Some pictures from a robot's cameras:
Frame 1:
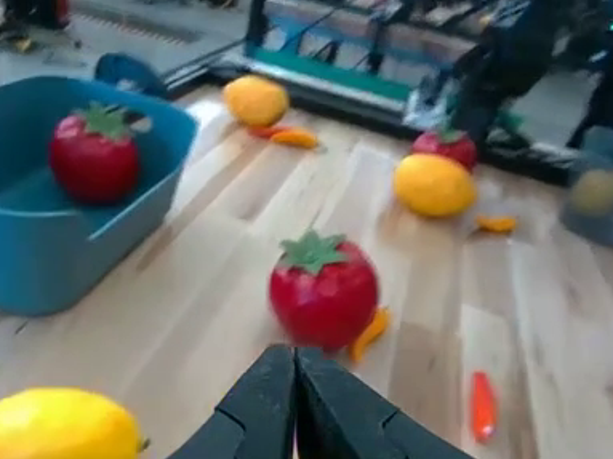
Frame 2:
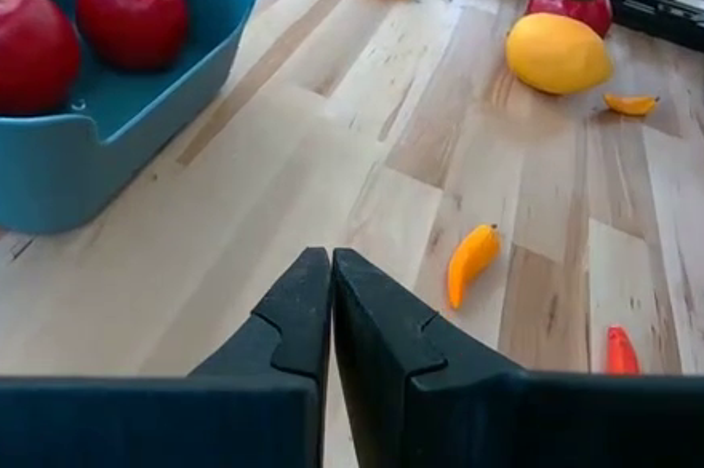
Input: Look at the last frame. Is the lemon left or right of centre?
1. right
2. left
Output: 1
